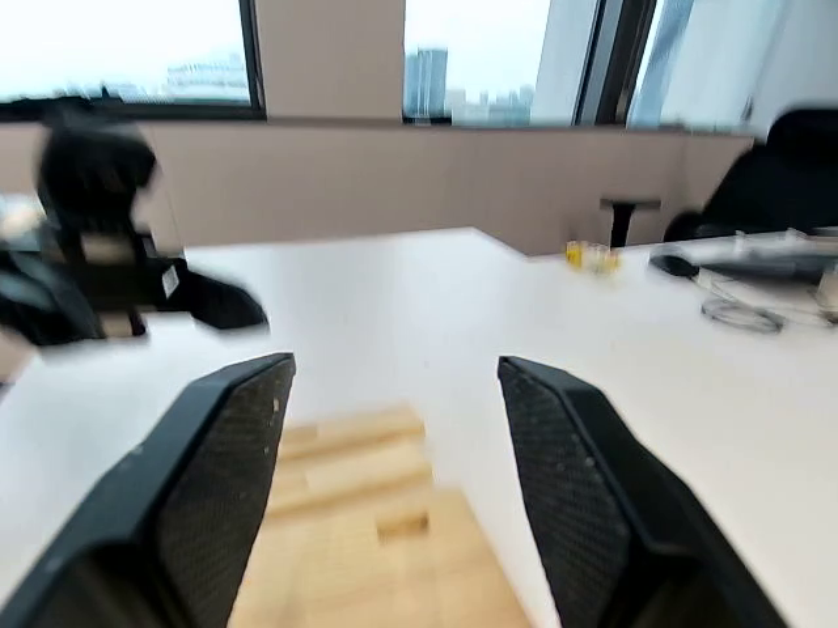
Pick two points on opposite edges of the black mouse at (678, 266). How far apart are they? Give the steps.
Actual size ≈ 7.7 cm
Opposite edges: (655, 255), (694, 275)
Apparent size = √((694 − 655)² + (275 − 255)²) = 44 px
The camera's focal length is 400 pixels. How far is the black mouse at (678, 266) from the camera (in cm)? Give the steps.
Depth = focal length × actual size / apparent size = 400 × 7.7 / 44 = 70.0 cm
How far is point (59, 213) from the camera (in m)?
0.18
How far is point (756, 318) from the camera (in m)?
0.58
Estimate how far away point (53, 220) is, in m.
0.18
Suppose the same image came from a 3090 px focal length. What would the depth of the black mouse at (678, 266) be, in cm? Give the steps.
Depth = focal length × actual size / apparent size = 3090 × 7.7 / 44 = 540.8 cm
